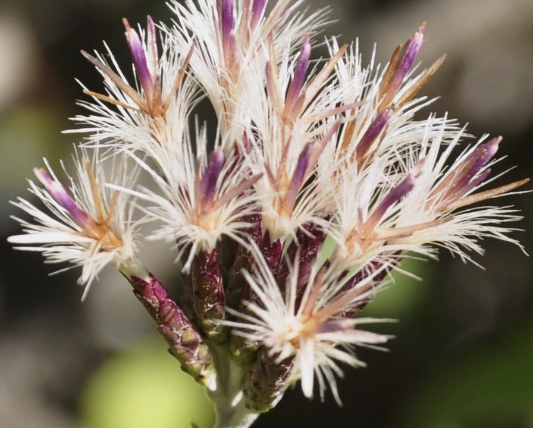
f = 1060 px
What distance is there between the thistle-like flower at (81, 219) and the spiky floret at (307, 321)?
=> approximately 1.9 centimeters
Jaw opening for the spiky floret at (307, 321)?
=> approximately 1.0 centimeters
